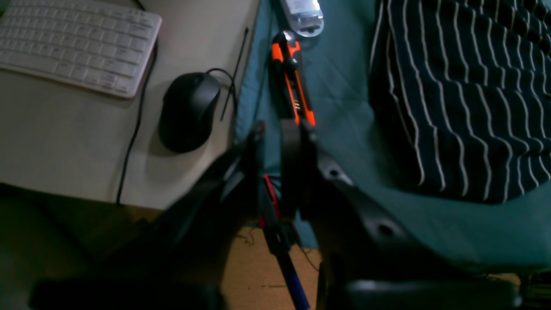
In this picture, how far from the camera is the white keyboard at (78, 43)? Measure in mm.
309mm

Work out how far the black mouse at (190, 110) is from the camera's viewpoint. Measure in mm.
273mm

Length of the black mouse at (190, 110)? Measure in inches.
4.1in

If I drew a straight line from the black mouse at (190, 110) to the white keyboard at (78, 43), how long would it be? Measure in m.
0.196m

